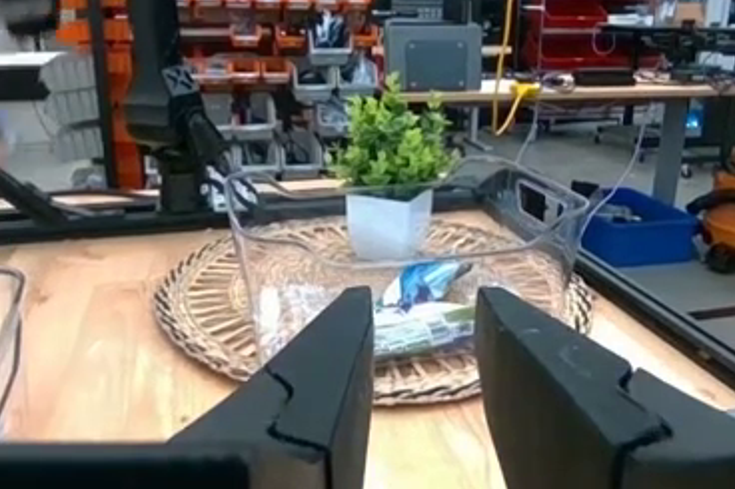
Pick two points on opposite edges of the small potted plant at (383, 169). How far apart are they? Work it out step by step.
True size: about 10.8 cm
Opposite edges: (343, 179), (452, 153)
Apparent size = sqrt((452 - 343)^2 + (179 - 153)^2) = 112 px
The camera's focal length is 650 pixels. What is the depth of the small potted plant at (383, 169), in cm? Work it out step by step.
Distance = focal length * true size / apparent size = 650 * 10.8 / 112 = 62.7 cm
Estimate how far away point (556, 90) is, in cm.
280.7
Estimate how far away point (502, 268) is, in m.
0.485
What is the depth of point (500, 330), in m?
0.091
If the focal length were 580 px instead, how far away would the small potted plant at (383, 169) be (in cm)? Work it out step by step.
Distance = focal length * true size / apparent size = 580 * 10.8 / 112 = 55.9 cm
